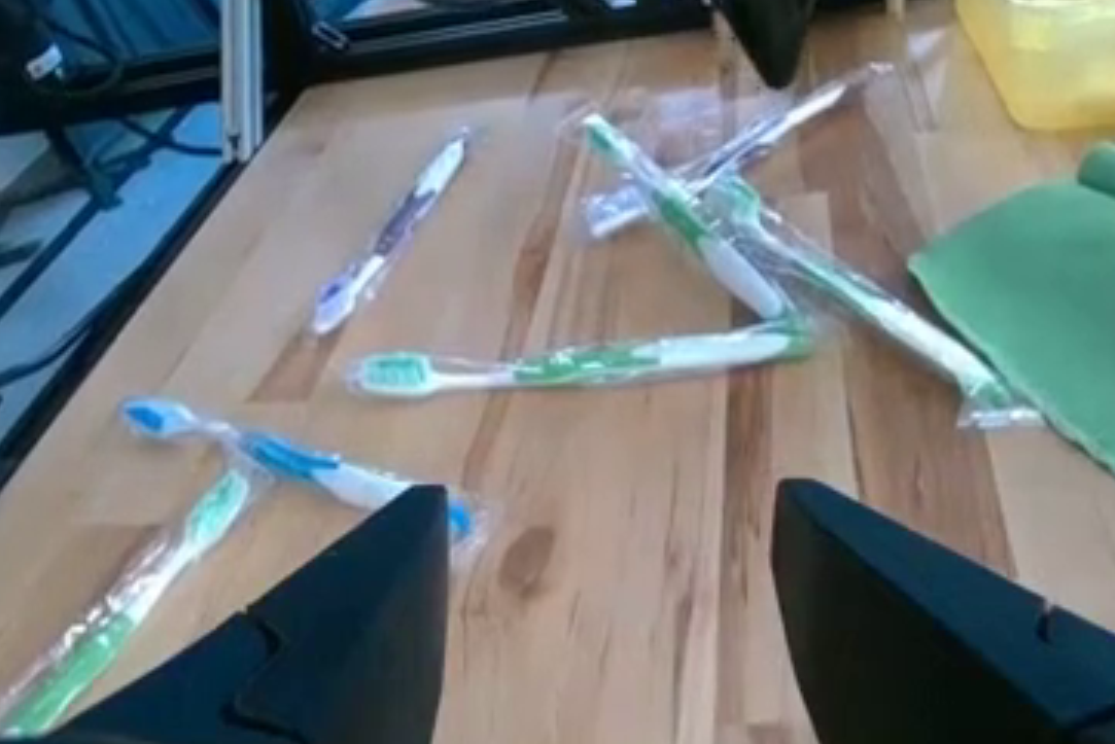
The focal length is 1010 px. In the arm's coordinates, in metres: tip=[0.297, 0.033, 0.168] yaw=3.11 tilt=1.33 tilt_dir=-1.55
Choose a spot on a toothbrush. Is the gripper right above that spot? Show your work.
Toothbrush: at (350, 285)
Spot straight below the gripper: below the image
Error right in the image ≈ -0.139 m
Error up in the image ≈ 0.344 m
Image right, in the arm's axes = (cos(yaw), sin(yaw)) = (cos(3.11), sin(3.11)) = (-1.000, 0.032)
Image up, in the arm's axes = (-sin(yaw), cos(yaw)) = (-0.032, -1.000)
Move = error right × image right + error up × image up = -0.139 × (-1.000, 0.032) + 0.344 × (-0.032, -1.000) = (0.128, -0.348) m
Goal = tip + move = (0.297, 0.033) + (0.128, -0.348) = (0.425, -0.315) m
Distance to move = √(0.128² + (-0.348)²) = 0.371 m
Lined up (within 0.02 m)? 0.371 ≥ 0.02, so no
